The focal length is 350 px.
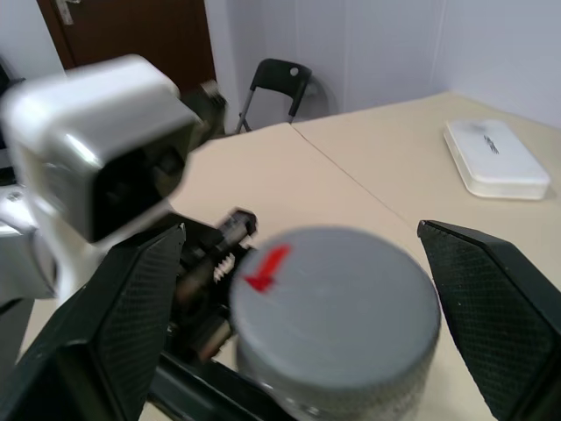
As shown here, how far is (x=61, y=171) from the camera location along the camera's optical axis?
90mm

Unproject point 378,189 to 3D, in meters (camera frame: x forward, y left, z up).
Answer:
(0.471, -0.139, 0.025)

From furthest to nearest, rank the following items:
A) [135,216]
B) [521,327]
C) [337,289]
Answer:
[135,216]
[337,289]
[521,327]

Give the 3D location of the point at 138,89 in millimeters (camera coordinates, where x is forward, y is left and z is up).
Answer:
(98, 39, 33)

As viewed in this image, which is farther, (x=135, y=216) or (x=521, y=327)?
(x=135, y=216)

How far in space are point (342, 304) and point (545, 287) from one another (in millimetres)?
38

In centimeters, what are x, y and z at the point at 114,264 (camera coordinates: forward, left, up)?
(6.9, 3.2, -1.1)

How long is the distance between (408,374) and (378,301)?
0.056 ft

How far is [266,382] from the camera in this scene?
2.80 inches

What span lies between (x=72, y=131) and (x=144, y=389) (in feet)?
0.201

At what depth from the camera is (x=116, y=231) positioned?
0.115 m

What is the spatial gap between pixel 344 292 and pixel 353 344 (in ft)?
0.045

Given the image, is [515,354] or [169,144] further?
[169,144]

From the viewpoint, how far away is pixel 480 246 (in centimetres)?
7.5

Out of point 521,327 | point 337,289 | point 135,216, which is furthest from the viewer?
point 135,216

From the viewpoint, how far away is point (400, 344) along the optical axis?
7.0 centimetres

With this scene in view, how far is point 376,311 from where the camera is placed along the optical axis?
0.077 m

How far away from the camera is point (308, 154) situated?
1.865 ft

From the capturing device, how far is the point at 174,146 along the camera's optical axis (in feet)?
0.351

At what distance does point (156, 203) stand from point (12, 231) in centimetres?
8.3

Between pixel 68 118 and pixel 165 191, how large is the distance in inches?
1.71

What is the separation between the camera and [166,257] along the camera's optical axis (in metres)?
0.084

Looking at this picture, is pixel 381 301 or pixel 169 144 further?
pixel 169 144
